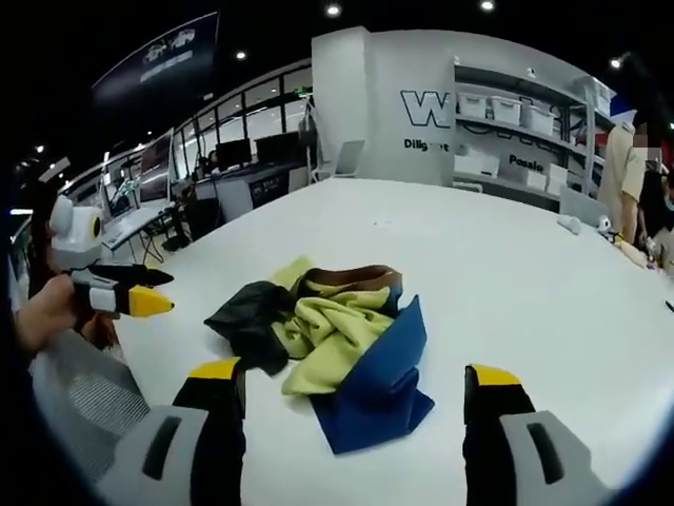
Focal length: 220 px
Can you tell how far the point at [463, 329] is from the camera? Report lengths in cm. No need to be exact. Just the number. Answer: 25
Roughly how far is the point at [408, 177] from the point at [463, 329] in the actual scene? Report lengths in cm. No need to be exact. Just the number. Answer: 256
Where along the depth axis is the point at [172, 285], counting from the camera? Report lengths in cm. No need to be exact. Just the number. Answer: 37
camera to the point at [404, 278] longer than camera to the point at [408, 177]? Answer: Nope.
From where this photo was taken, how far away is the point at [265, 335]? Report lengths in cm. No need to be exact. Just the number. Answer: 24
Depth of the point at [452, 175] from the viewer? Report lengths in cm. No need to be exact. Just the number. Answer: 173
